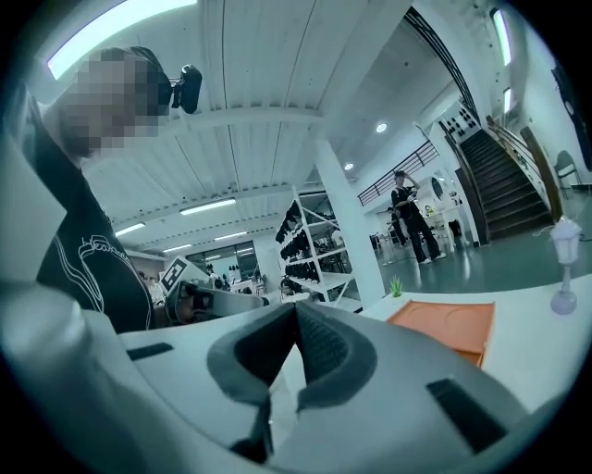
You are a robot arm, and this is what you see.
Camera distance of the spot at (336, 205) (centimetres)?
175.4 centimetres

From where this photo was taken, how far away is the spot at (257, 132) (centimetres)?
168.5 centimetres

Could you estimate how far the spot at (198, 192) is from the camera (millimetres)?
2430 millimetres

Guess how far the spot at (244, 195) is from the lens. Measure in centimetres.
297.7 centimetres

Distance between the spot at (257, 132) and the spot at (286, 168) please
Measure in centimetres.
106.6 centimetres

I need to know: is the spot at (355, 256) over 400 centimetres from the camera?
no

